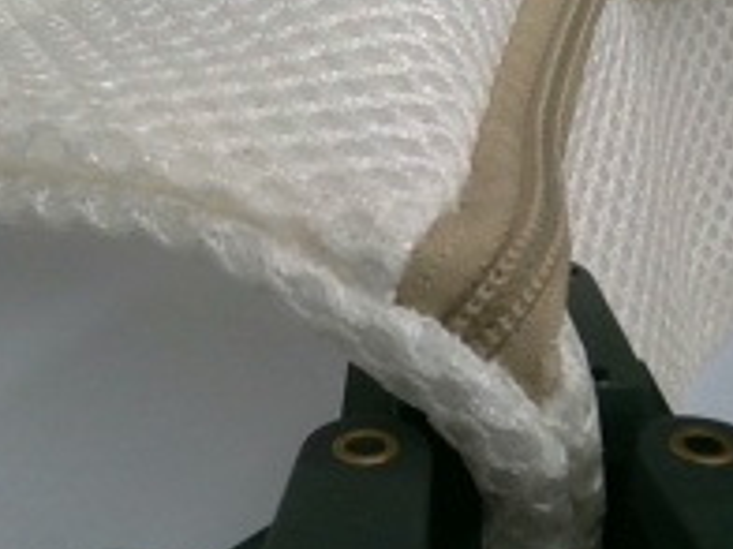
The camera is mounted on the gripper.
- relative depth pixel (1, 337) wrt pixel (521, 547): 1.9 in
- relative depth pixel (727, 345) wrt pixel (342, 442): 3.7 in
- d(pixel (342, 442), pixel (727, 345)): 4.7 in
- pixel (170, 184) depth from viewpoint: 2.8 in
- pixel (304, 506) depth (from camera): 2.3 in
